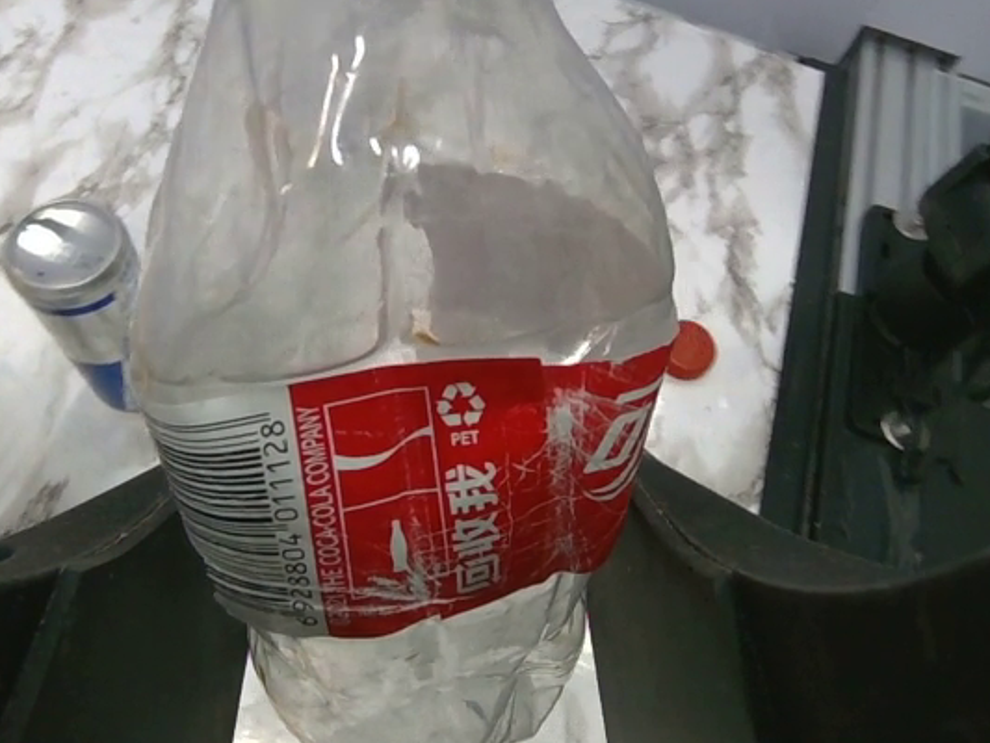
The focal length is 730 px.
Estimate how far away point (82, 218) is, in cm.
31.4
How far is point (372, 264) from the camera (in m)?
0.072
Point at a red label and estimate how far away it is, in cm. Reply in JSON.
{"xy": [468, 480], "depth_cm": 7.4}
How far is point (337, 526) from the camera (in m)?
0.073
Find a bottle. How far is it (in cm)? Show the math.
Position in the image: (405, 329)
Opposite edges: (136, 321), (675, 321)
Size in the image = 675 - 136 = 539 px
Actual size ~ 5.7 cm
Depth = focal length * actual size / size in the image = 730 * 5.7 / 539 = 7.7 cm
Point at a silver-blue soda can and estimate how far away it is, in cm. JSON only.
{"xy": [67, 257], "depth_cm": 30.4}
